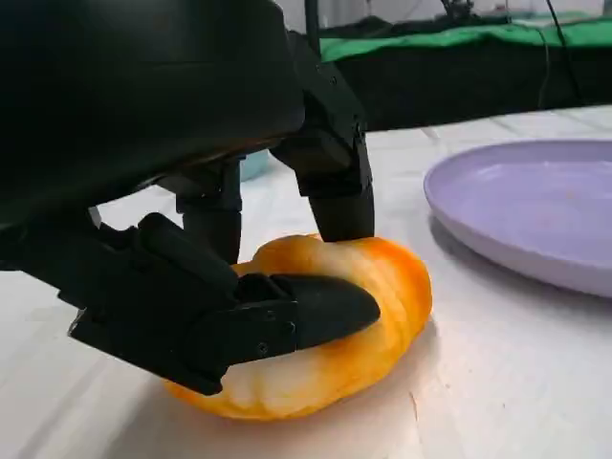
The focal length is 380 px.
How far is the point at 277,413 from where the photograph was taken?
11.1 cm

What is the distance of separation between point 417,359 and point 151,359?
0.096m

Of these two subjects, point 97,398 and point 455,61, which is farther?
point 455,61

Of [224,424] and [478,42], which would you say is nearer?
[224,424]

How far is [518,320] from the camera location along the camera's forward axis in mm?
151

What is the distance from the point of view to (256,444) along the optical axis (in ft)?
0.375

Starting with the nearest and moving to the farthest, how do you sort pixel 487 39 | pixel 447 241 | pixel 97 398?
pixel 97 398, pixel 447 241, pixel 487 39

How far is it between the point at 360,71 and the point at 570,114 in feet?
1.234

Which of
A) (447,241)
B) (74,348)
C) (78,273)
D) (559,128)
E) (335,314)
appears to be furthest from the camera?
(559,128)

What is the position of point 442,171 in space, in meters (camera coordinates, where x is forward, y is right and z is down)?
(0.250, 0.087, -0.039)

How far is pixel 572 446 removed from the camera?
10.4 centimetres

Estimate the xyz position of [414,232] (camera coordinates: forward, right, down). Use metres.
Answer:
(0.231, 0.063, 0.001)

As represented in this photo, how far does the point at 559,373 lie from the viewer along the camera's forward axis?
0.126 metres

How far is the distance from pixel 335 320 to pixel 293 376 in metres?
0.024

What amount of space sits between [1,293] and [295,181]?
22.9 cm

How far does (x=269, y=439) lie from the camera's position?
0.116 m

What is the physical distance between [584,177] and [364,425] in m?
0.253

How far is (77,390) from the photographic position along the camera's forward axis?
14.1 cm

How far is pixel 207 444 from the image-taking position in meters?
0.116

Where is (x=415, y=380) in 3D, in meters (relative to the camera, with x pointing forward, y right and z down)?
(0.130, 0.036, 0.052)

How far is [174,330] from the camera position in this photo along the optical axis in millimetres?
82

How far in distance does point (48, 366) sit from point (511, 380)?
179 mm

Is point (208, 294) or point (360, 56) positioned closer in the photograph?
point (208, 294)
